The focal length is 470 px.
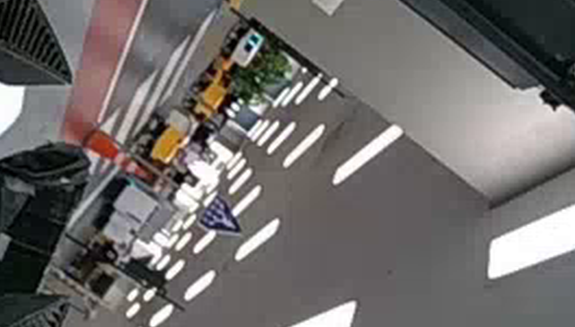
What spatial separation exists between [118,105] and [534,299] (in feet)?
15.583

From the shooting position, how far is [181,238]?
31.059 ft

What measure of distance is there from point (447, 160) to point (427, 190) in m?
0.923

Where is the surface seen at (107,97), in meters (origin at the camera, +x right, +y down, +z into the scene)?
(-1.874, -0.695, 4.758)

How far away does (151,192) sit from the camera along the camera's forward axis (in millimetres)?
8663

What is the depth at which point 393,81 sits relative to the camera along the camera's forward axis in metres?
2.635

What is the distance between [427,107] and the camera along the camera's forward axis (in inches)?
105.12

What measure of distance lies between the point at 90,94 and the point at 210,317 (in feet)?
10.771

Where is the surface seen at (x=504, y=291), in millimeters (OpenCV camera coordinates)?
(1030, 617, 2359)

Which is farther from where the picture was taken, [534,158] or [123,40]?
[123,40]

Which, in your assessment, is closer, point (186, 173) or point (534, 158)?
point (534, 158)

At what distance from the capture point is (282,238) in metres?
5.804

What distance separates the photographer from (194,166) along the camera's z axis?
10134mm

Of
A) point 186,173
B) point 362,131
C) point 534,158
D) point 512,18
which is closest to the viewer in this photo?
point 512,18

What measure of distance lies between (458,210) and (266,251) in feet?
10.447

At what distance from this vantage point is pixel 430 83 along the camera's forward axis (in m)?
2.572

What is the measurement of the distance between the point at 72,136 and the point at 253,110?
7.201 m

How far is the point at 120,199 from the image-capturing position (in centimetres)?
845.7

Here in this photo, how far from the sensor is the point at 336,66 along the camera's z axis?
2.684 meters

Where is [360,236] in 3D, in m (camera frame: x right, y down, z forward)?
(0.613, 0.635, 4.143)

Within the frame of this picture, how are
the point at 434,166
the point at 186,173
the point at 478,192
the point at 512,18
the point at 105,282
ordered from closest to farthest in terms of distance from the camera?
1. the point at 512,18
2. the point at 478,192
3. the point at 434,166
4. the point at 105,282
5. the point at 186,173

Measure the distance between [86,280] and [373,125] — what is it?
19.405 ft

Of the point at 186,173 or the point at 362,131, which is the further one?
the point at 186,173
